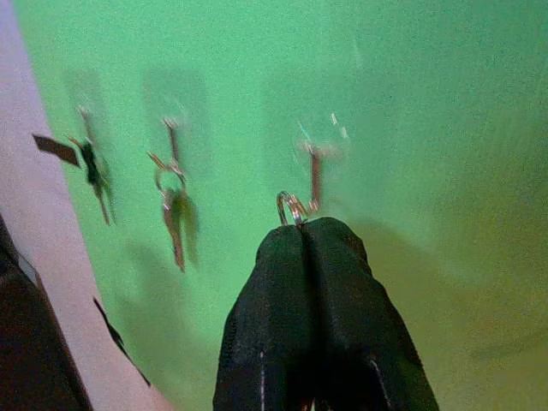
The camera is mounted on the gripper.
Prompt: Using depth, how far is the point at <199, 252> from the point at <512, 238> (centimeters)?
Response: 14.7

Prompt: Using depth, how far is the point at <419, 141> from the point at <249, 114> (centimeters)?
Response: 6.5

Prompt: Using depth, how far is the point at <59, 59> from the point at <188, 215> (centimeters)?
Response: 15.0

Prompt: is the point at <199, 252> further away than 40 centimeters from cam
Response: nope

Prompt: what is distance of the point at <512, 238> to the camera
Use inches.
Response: 3.5

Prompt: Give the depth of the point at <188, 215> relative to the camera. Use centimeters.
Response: 18.7

